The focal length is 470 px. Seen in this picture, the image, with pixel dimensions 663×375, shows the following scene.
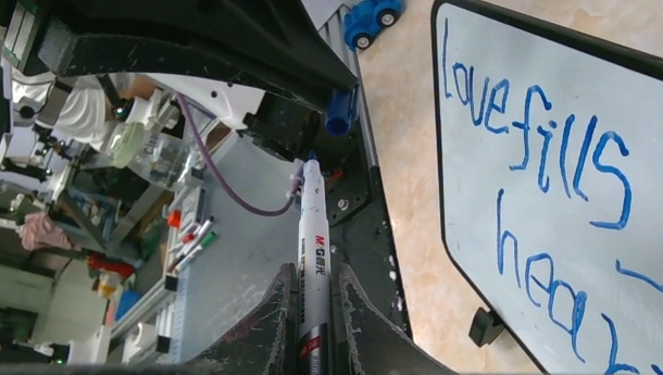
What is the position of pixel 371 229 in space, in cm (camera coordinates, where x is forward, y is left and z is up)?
(51.5, -4.3, -4.7)

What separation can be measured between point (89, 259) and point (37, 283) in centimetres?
101.0

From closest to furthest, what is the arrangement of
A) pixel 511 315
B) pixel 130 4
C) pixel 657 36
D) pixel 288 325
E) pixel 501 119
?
pixel 288 325
pixel 130 4
pixel 501 119
pixel 511 315
pixel 657 36

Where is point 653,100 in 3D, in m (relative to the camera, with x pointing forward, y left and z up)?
(0.161, -0.111, 0.030)

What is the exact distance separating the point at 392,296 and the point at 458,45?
259 millimetres

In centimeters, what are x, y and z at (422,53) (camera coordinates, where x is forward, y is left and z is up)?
(56.9, -10.9, 16.0)

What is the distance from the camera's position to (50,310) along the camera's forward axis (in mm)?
4283

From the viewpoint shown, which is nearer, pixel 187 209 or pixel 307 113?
pixel 307 113

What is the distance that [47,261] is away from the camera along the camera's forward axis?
177.01 inches

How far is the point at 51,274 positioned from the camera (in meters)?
4.489

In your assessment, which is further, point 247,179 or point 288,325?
point 247,179

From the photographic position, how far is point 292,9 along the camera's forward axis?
8.49 inches

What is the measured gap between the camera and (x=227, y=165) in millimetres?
908

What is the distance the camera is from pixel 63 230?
3.316 meters

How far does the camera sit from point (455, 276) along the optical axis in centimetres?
40.6

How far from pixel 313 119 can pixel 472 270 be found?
28.1 centimetres

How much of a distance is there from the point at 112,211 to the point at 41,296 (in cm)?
149.3

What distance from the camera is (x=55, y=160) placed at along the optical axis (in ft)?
10.061

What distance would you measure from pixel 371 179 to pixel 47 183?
314.8cm

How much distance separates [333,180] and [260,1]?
0.404 m

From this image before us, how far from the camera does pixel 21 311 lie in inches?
167.82

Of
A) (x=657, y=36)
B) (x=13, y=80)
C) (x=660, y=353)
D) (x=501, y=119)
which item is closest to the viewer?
(x=660, y=353)
